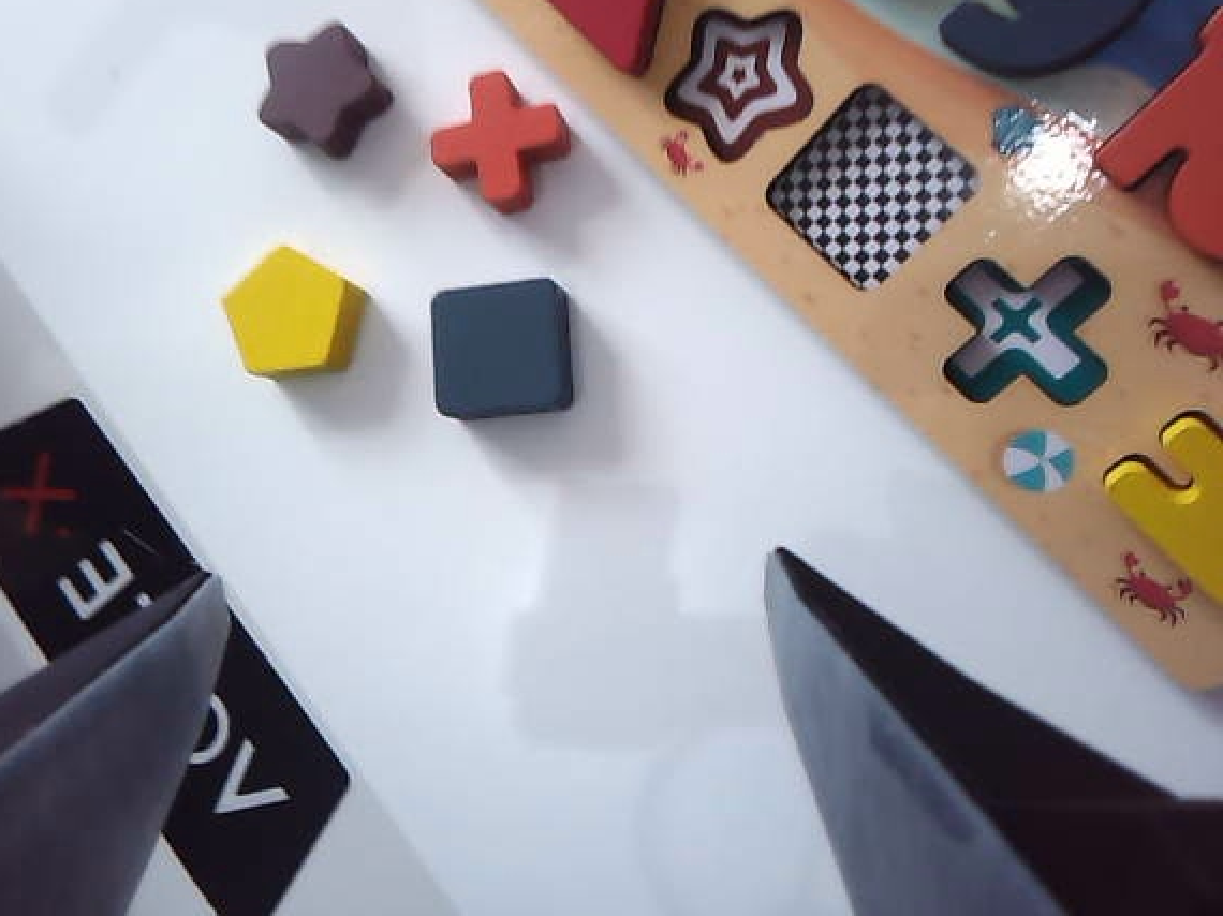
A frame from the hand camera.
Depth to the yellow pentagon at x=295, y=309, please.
26.7 cm
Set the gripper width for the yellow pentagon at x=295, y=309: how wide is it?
3.8 cm
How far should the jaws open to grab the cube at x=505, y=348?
3.6 cm
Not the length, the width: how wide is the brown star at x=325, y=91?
3.5 cm
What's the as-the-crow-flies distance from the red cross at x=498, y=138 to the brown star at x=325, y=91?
5.4 cm
